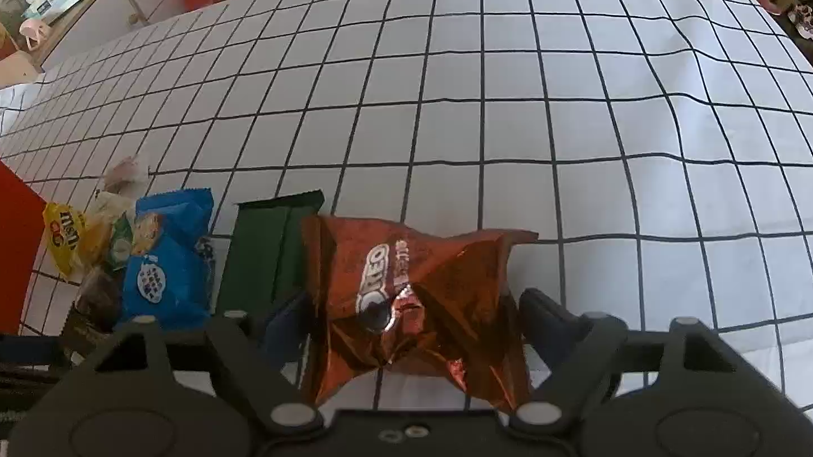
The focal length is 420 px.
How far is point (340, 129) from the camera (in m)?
0.24
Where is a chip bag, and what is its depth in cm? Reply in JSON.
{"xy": [403, 299], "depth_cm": 12.0}
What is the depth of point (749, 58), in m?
0.23
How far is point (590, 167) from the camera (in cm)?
20.0
